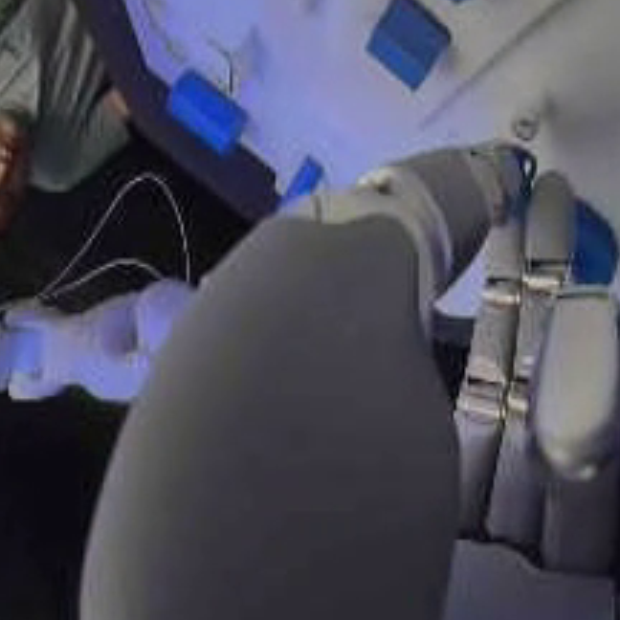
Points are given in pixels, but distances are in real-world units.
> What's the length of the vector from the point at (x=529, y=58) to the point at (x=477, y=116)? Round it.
Roughly 4 cm
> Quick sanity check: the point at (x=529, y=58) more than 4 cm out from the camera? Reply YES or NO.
YES
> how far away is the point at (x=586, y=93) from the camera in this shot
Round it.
Roughly 10 cm
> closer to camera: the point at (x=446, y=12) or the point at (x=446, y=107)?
The point at (x=446, y=12)
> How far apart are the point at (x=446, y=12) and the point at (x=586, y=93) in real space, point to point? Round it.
Roughly 5 cm
